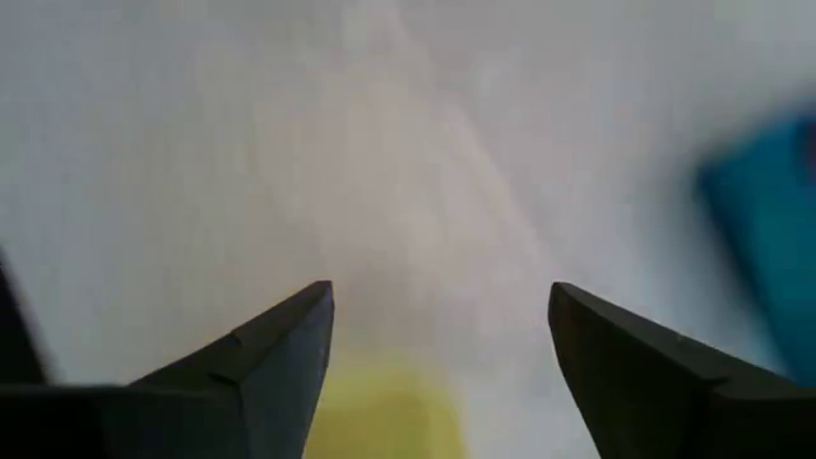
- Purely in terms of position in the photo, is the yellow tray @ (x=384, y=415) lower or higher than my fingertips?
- Lower
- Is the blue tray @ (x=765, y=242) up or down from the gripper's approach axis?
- Down
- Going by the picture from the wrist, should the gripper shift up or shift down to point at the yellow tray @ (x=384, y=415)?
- Down
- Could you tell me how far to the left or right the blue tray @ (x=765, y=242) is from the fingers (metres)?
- 0.179 m to the right
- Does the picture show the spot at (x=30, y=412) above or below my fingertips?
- Below
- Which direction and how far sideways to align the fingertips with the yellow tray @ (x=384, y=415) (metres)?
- 0.022 m to the left
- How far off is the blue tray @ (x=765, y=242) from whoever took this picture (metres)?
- Approximately 0.216 m
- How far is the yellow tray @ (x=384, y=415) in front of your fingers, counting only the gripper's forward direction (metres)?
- Approximately 0.074 m
